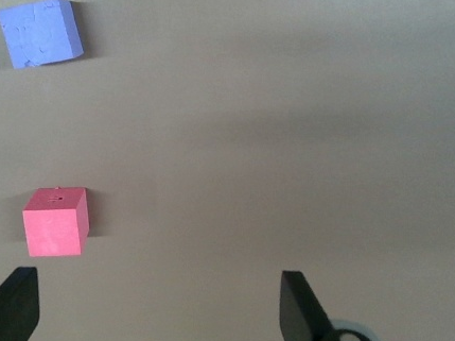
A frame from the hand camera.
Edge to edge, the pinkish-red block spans 7.4cm.
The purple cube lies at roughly 40.4cm from the camera.
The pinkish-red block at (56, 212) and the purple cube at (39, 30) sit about 19.8cm from each other.
